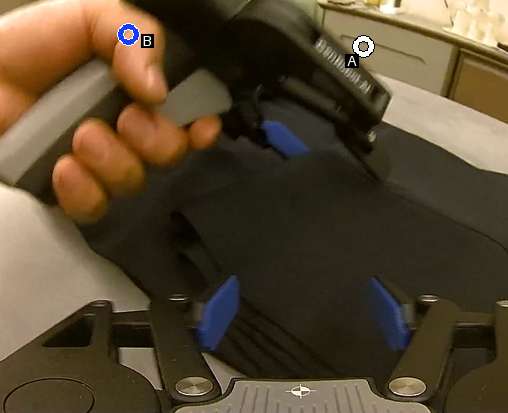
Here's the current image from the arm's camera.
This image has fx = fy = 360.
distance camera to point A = 1363 millimetres.
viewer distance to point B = 128 millimetres.
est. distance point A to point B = 1461 millimetres.
